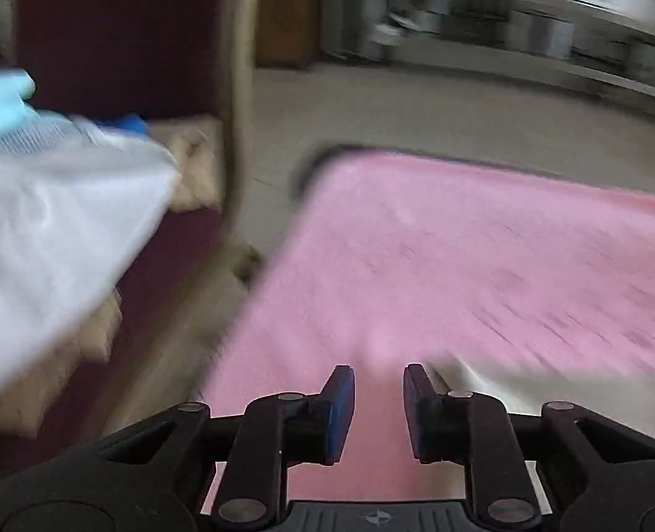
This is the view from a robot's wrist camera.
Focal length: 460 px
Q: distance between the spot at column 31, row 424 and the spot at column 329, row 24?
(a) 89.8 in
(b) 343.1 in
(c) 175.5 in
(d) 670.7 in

a

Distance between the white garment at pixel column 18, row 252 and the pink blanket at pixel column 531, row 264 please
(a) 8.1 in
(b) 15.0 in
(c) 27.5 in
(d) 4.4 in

b

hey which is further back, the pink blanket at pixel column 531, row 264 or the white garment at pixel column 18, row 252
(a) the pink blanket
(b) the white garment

a

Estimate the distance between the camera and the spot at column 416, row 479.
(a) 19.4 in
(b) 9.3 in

b

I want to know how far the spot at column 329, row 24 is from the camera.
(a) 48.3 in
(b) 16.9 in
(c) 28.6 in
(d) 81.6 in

d

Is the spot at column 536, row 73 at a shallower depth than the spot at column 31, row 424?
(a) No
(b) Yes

a

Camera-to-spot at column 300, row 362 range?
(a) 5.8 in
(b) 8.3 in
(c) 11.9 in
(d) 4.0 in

c

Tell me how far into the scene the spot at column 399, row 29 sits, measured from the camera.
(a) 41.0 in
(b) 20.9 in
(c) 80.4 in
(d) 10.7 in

c

